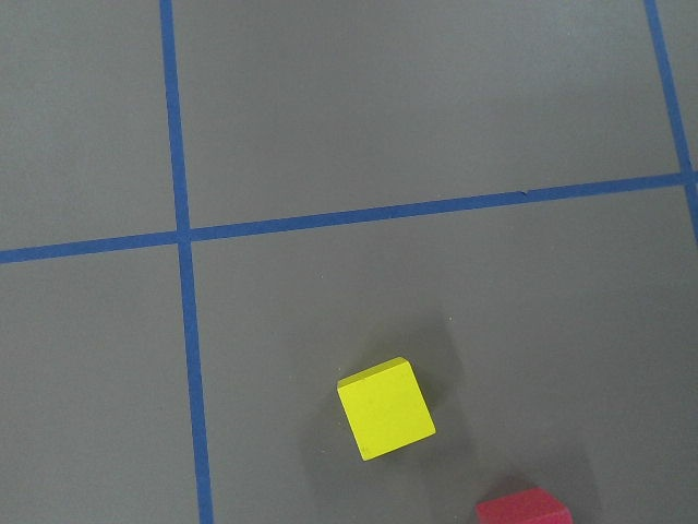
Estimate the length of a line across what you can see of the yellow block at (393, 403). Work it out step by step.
True span ≈ 4.9 cm
Edges: (349, 421), (420, 393)
Apparent span = √((420 - 349)² + (421 - 393)²) = 76 px
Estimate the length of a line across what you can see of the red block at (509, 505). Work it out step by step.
True span ≈ 6.1 cm
Edges: (477, 505), (564, 505)
Apparent span = 564 - 477 = 87 px
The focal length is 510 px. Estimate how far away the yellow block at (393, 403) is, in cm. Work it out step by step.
Depth = focal length · true span / apparent span = 510 · 4.9 / 76 = 32.9 cm
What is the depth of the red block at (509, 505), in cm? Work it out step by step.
Depth = focal length · true span / apparent span = 510 · 6.1 / 87 = 35.8 cm
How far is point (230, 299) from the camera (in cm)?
38.4
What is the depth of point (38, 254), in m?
0.386
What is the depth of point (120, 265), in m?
0.386
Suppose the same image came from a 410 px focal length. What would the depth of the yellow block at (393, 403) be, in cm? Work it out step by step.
Depth = focal length · true span / apparent span = 410 · 4.9 / 76 = 26.4 cm
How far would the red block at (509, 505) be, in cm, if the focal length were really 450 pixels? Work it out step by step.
Depth = focal length · true span / apparent span = 450 · 6.1 / 87 = 31.6 cm
